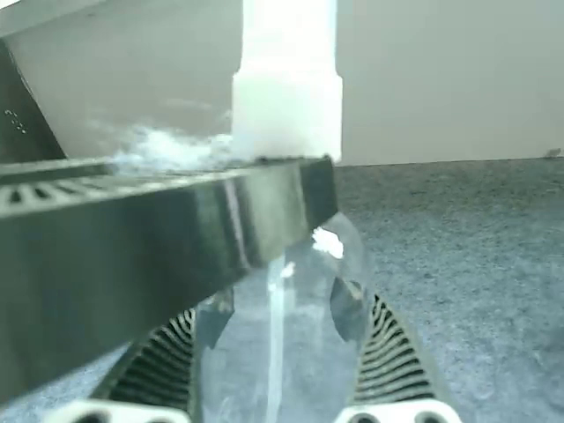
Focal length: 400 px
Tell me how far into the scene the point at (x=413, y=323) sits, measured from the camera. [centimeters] 25.1 cm
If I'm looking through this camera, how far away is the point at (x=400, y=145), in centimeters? 43.9 cm
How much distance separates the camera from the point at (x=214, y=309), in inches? 3.9 in
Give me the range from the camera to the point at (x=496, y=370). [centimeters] 21.1 cm
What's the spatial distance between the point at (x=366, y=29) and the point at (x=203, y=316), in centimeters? 36.6 cm
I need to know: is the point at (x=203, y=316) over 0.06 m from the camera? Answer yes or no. yes
